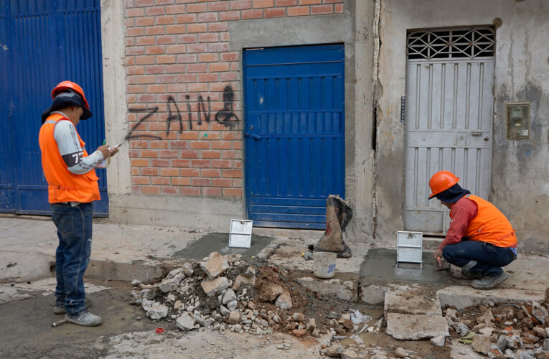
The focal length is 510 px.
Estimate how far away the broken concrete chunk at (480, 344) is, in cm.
384.8
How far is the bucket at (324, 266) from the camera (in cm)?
488.3
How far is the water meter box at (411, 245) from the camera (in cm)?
538.3
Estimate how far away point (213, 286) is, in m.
4.609
